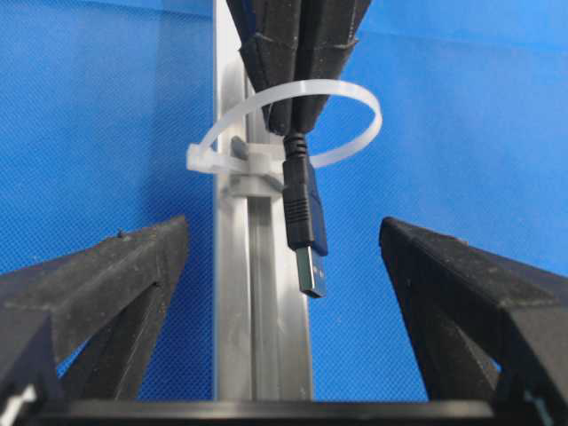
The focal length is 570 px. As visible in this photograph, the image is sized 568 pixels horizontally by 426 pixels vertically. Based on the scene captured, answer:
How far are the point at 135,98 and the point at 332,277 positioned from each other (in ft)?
0.35

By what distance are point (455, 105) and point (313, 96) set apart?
0.13m

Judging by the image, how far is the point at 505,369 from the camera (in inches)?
3.29

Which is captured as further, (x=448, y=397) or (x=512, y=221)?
(x=512, y=221)

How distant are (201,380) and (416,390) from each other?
0.246 ft

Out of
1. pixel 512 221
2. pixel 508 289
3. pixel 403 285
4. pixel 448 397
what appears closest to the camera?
pixel 508 289

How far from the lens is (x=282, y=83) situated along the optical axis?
0.15 meters

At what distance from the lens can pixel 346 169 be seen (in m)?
0.23

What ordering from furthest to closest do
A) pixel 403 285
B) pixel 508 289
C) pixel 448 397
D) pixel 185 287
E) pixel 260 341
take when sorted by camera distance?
1. pixel 185 287
2. pixel 260 341
3. pixel 403 285
4. pixel 448 397
5. pixel 508 289

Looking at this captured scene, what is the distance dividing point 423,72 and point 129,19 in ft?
0.45

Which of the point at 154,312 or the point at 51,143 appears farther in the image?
the point at 51,143

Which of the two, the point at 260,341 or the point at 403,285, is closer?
the point at 403,285

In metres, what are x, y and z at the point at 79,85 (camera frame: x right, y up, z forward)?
(-0.079, 0.050, 0.228)

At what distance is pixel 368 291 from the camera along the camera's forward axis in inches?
8.32

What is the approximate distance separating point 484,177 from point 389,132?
0.149ft

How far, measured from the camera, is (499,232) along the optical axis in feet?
0.76

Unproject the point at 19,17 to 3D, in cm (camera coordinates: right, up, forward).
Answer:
(-10.6, 8.0, 23.4)

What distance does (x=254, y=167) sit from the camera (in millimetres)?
189

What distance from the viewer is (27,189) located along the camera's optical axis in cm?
20.5

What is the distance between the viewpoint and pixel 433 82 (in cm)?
26.5

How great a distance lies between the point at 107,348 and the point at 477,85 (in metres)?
0.22

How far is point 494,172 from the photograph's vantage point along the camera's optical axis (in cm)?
24.7

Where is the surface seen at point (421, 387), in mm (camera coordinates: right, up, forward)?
(52, -63, 199)
